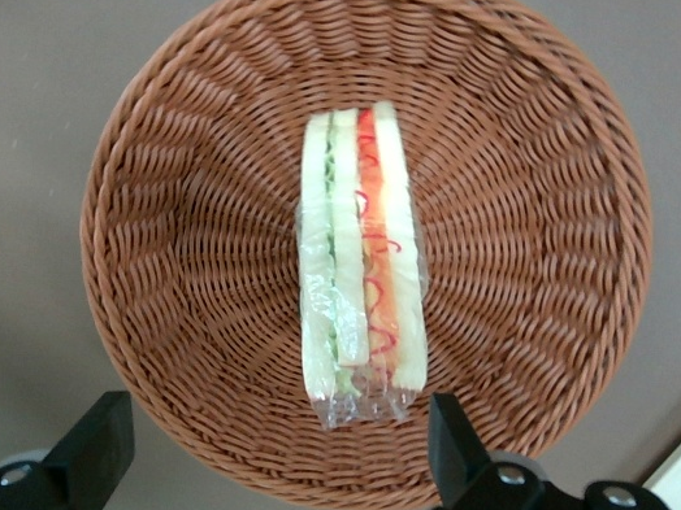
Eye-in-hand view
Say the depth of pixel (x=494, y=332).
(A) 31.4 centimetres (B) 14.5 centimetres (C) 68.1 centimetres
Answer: A
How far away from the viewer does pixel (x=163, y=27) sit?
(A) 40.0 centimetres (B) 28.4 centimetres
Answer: B
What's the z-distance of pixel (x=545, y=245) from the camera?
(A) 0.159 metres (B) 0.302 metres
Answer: B
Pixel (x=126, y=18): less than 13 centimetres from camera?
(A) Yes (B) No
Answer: B
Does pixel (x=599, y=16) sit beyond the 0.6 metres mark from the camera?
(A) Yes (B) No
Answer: B
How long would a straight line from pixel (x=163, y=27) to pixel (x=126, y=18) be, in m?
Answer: 0.022 metres
